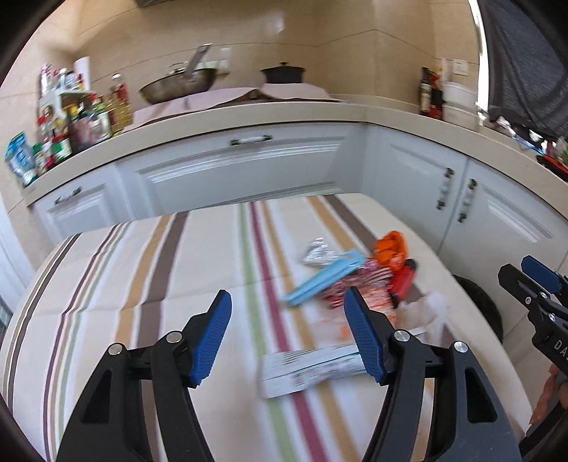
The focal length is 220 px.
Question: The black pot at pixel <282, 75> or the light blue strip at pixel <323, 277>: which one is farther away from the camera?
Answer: the black pot

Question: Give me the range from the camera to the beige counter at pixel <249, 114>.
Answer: roughly 50.4 cm

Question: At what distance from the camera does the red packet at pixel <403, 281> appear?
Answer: roughly 19.9 cm

